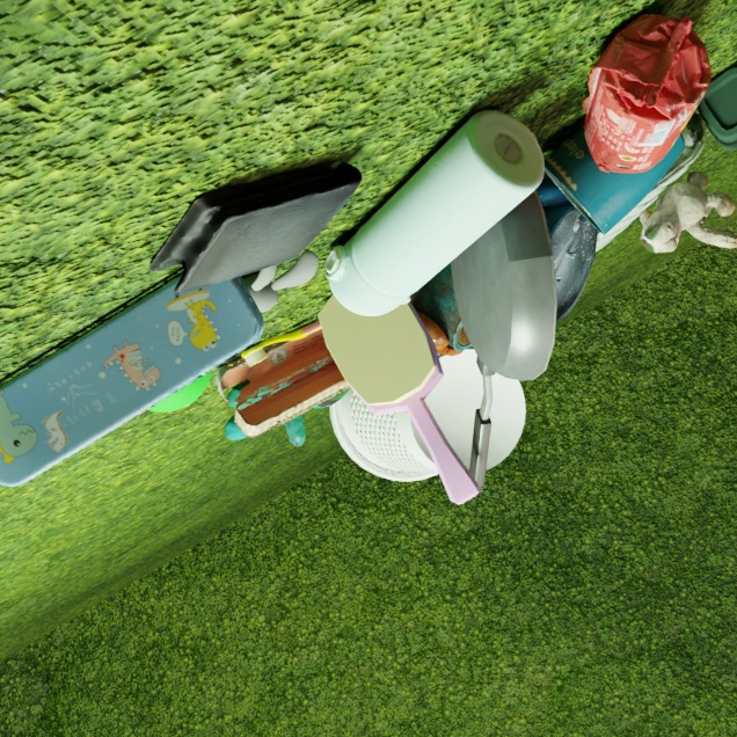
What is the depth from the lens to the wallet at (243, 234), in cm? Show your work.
Opposite edges: (156, 255), (351, 196)
Actual span across the line of sight ~ 12.4 cm
Span in the image = sqrt((351 - 156)**2 + (255 - 196)**2) = 204 px
Focal length ~ 1060 px
Depth = focal length * actual span / span in the image = 1060 * 12.4 / 204 = 64.4 cm
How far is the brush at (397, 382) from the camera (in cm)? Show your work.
Opposite edges: (335, 299), (462, 503)
Actual span across the line of sight ~ 22.2 cm
Span in the image = sqrt((462 - 335)**2 + (503 - 299)**2) = 240 px
Depth = focal length * actual span / span in the image = 1060 * 22.2 / 240 = 98.0 cm
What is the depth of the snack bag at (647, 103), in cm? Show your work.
Opposite edges: (691, 19), (597, 166)
Actual span across the line of sight ~ 12.8 cm
Span in the image = sqrt((691 - 597)**2 + (166 - 19)**2) = 174 px
Depth = focal length * actual span / span in the image = 1060 * 12.8 / 174 = 78.0 cm
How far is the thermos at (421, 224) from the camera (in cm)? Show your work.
Opposite edges: (342, 306), (527, 128)
Actual span across the line of sight ~ 19.0 cm
Span in the image = sqrt((527 - 342)**2 + (306 - 128)**2) = 257 px
Depth = focal length * actual span / span in the image = 1060 * 19.0 / 257 = 78.4 cm
